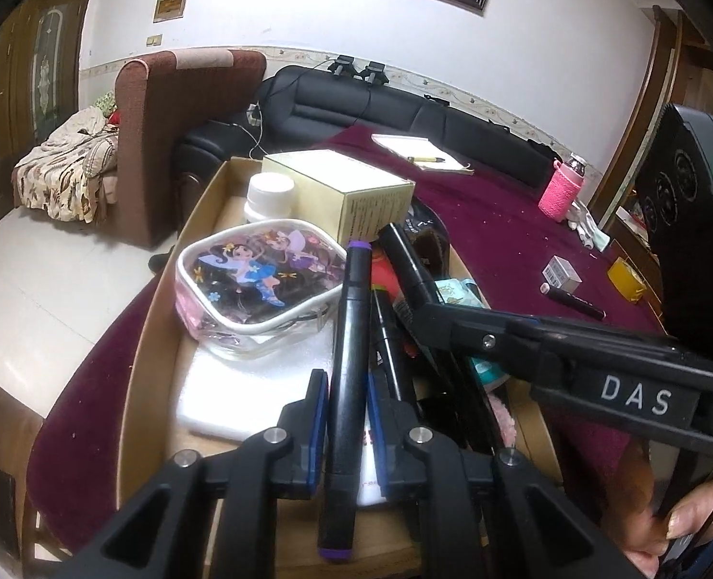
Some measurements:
<question>What's the depth to the surface at [237, 66], in metres? Use a full sentence.</question>
<answer>The depth of the surface at [237, 66] is 1.109 meters.</answer>
<question>Compare the depth of the surface at [306, 200] and the surface at [468, 126]. Which is farther? Use a full sentence.</question>
<answer>Comparing the surface at [468, 126] and the surface at [306, 200], the more distant object is the surface at [468, 126].</answer>
<question>Please identify which of the surface at [166, 95] and the surface at [425, 243] is nearest the camera. Use a full sentence.</question>
<answer>Looking at the surface at [166, 95] and the surface at [425, 243], what sits nearer the lens is the surface at [425, 243].</answer>
<question>I want to know how far the surface at [228, 227] is from the camera. I need it in metres. Use a full sentence.</question>
<answer>The depth of the surface at [228, 227] is 0.226 meters.</answer>
<question>Give the 3D distance separating the surface at [239, 211] and the surface at [166, 95]. I need it in metres. Use a full sentence.</question>
<answer>The Euclidean distance from the surface at [239, 211] to the surface at [166, 95] measures 1.086 meters.</answer>
